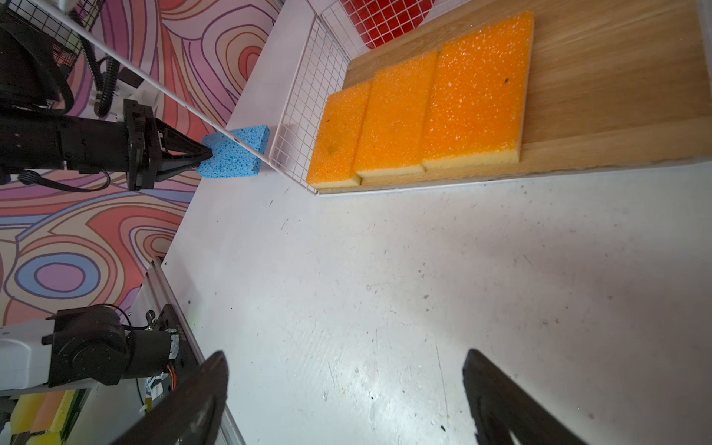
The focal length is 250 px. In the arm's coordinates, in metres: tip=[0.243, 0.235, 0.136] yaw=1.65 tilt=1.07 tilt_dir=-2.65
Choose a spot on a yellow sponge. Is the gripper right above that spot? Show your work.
Yellow sponge: pixel (389, 153)
Spot straight below the gripper: (439, 359)
Offset right in the picture ≈ -0.005 m
Offset up in the picture ≈ 0.159 m
Picture right, in the arm's axes = (cos(yaw), sin(yaw)) = (cos(1.65), sin(1.65)) = (-0.079, 0.997)
Picture up, in the arm's axes = (-sin(yaw), cos(yaw)) = (-0.997, -0.079)
Move = offset right · picture right + offset up · picture up = -0.005 · (-0.079, 0.997) + 0.159 · (-0.997, -0.079) = (-0.158, -0.018) m
Goal = tip + move = (0.243, 0.235) + (-0.158, -0.018) = (0.085, 0.217) m
Length of the move = √((-0.158)² + (-0.018)²) = 0.159 m
Lined up (within 0.02 m)? 0.159 ≥ 0.02, so no
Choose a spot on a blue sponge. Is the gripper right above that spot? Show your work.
Blue sponge: pixel (233, 162)
Spot straight below the gripper: (439, 359)
Offset right in the picture ≈ -0.228 m
Offset up in the picture ≈ 0.236 m
Picture right, in the arm's axes = (cos(yaw), sin(yaw)) = (cos(1.65), sin(1.65)) = (-0.079, 0.997)
Picture up, in the arm's axes = (-sin(yaw), cos(yaw)) = (-0.997, -0.079)
Move = offset right · picture right + offset up · picture up = -0.228 · (-0.079, 0.997) + 0.236 · (-0.997, -0.079) = (-0.217, -0.246) m
Goal = tip + move = (0.243, 0.235) + (-0.217, -0.246) = (0.026, -0.011) m
Length of the move = √((-0.217)² + (-0.246)²) = 0.328 m
Lined up (within 0.02 m)? 0.328 ≥ 0.02, so no
